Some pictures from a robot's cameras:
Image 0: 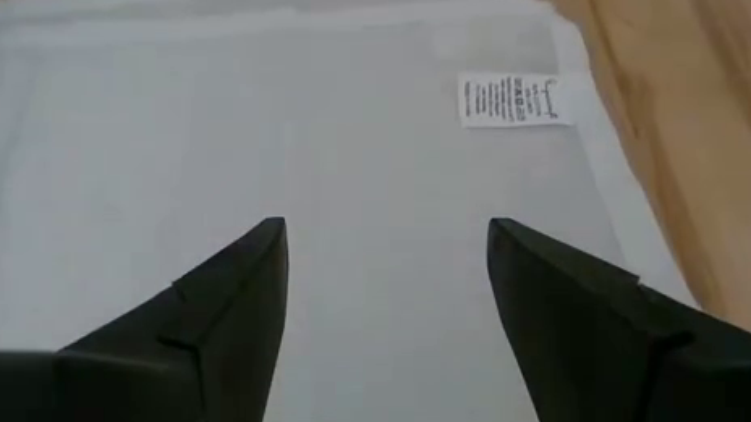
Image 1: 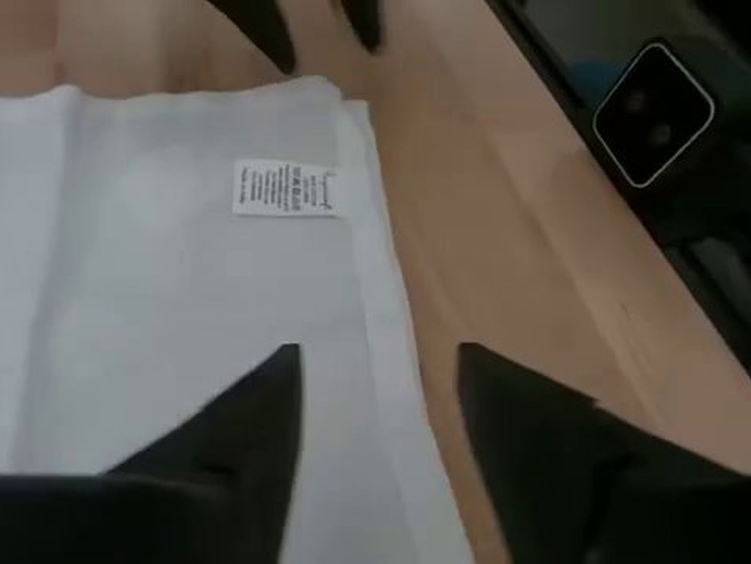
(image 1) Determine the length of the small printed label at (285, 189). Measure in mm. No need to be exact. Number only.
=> 43
